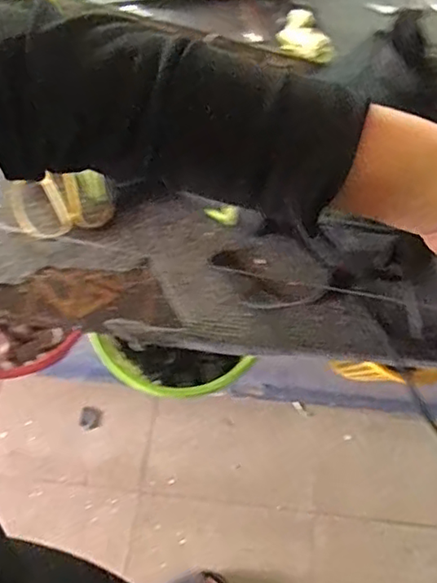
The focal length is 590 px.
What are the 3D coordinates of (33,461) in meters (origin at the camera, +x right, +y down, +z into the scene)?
(-0.429, 0.393, 1.429)

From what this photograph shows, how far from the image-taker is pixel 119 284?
1.708 feet

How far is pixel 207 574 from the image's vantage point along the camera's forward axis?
124.5 cm

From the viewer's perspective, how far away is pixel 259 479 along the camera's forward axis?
4.582ft

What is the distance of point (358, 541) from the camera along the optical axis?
4.299ft

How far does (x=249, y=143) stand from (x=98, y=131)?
3.00 inches

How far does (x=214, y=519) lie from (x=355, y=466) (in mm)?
351

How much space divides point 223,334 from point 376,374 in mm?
430

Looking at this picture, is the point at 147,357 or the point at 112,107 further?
the point at 147,357

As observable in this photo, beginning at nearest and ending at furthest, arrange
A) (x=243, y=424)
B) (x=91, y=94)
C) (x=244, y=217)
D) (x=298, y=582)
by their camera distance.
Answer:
(x=91, y=94) → (x=244, y=217) → (x=298, y=582) → (x=243, y=424)

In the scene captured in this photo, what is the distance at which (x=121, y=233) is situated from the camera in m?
0.541

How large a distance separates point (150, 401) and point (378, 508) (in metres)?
0.579

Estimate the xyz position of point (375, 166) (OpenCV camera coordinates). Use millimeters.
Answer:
(69, -55, 255)

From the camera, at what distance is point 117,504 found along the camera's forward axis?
1377 mm

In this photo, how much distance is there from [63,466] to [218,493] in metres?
0.363

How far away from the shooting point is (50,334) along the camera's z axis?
86.1cm

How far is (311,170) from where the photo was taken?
0.866 ft

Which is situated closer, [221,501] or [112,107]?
[112,107]

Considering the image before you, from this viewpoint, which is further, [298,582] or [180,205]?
[298,582]

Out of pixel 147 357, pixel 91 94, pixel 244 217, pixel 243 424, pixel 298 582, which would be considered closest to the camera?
pixel 91 94

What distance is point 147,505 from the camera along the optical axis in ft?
4.521

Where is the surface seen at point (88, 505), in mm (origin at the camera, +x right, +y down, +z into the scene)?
(-289, 473, 1373)

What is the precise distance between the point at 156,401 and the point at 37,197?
94.5cm
